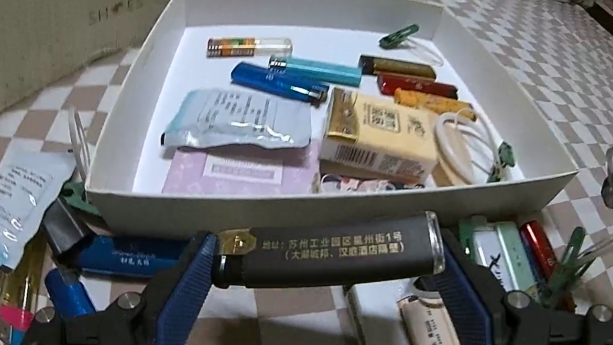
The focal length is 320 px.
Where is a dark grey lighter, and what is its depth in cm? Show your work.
Position in the image: (339, 252)
Edges: (324, 227), (330, 286)
Size in the image = √((330 − 324)² + (286 − 227)²) = 59 px
Physical size ≈ 2.0 cm
Depth = focal length × physical size / size in the image = 320 × 2.0 / 59 = 10.8 cm
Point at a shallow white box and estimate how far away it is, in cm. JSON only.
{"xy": [324, 205], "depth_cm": 14.2}
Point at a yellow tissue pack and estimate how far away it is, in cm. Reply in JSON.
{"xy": [376, 131], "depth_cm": 19.9}
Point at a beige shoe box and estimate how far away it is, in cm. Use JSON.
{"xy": [62, 37], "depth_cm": 21.3}
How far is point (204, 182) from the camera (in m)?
0.182
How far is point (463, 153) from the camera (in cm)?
22.0
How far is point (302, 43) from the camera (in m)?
0.324
